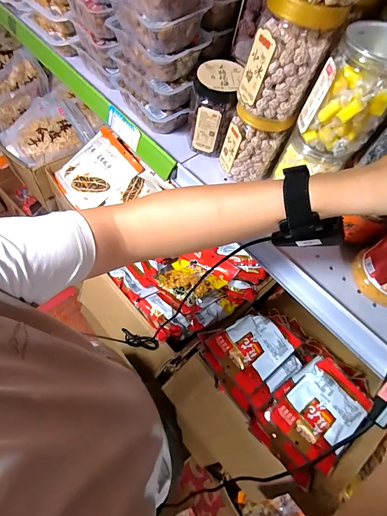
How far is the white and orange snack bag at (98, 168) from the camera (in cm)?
87.7
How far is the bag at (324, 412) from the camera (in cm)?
64.8
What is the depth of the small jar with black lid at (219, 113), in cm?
49.6
